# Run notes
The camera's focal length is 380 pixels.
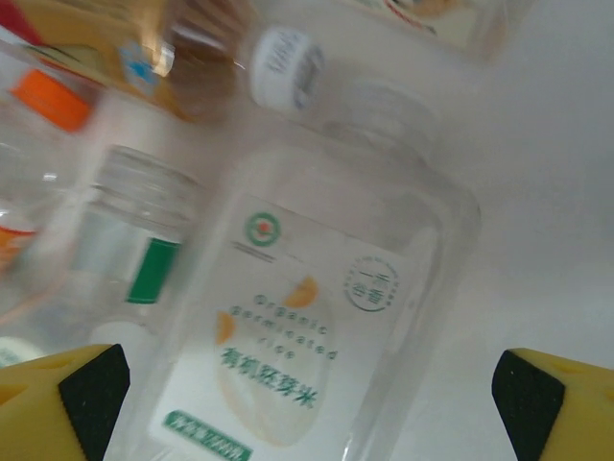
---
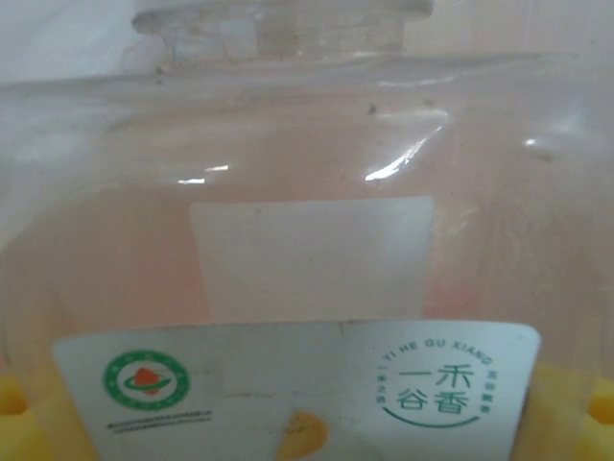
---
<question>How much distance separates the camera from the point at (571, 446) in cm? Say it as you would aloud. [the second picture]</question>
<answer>six centimetres</answer>
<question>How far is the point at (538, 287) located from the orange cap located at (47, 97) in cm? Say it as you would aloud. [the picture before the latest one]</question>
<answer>twenty-three centimetres</answer>
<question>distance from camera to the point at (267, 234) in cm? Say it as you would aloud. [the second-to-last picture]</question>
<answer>twelve centimetres</answer>
